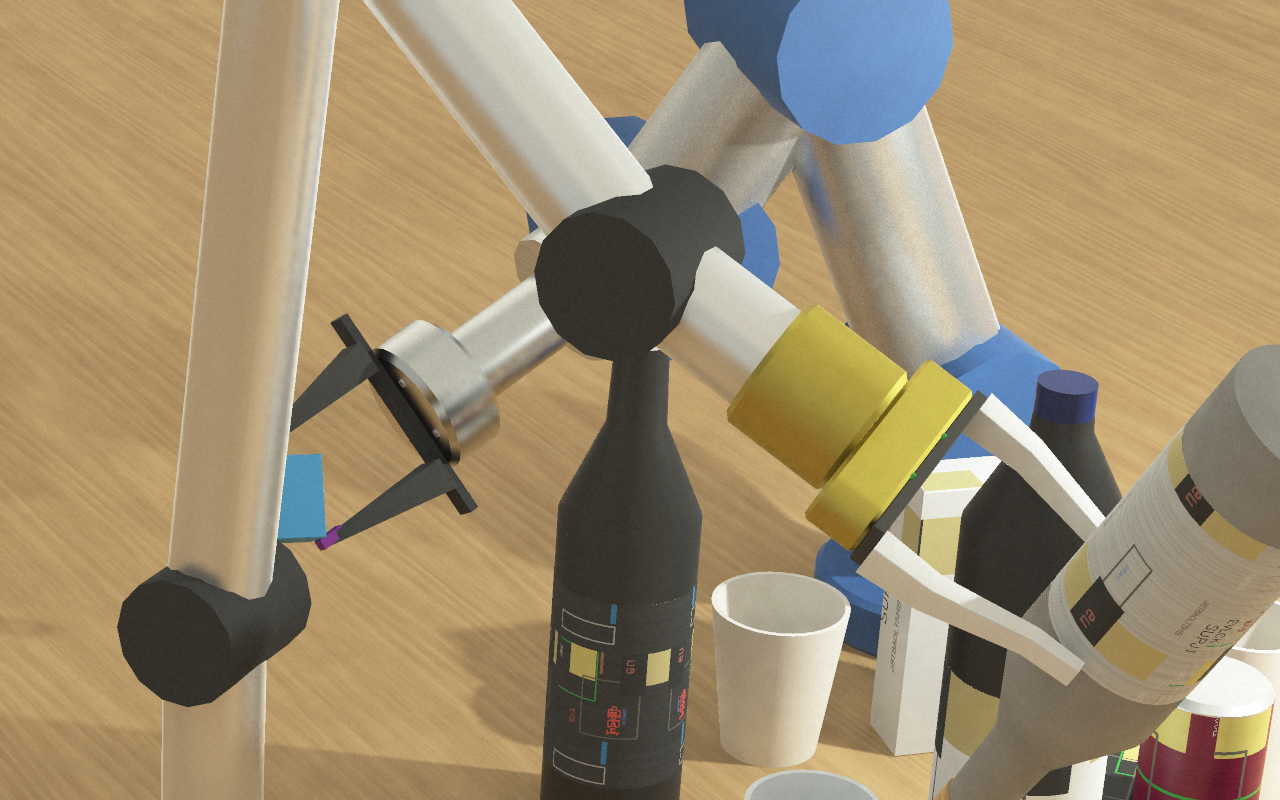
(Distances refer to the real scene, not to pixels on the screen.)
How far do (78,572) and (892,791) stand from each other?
53.1 cm

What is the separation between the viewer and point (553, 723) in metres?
1.785

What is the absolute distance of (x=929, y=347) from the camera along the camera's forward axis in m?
1.945

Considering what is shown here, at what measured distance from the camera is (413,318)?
8.068 ft

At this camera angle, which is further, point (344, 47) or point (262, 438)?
point (344, 47)

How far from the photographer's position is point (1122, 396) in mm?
2413

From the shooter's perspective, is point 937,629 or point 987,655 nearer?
point 987,655

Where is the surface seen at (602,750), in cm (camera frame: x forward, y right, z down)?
(177.0, -2.0, 18.6)

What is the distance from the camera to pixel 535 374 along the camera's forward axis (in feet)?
7.807

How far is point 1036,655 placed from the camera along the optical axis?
1.414 m

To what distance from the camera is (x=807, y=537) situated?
216.6 cm

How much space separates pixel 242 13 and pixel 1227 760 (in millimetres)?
651

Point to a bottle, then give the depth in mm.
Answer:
(623,604), 1734 mm

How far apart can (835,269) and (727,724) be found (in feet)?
0.888

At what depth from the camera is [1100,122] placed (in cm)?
297.8

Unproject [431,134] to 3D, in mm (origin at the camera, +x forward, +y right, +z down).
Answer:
(2832, -177, -225)

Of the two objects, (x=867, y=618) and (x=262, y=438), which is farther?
(x=867, y=618)

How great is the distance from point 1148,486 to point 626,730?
46.3cm
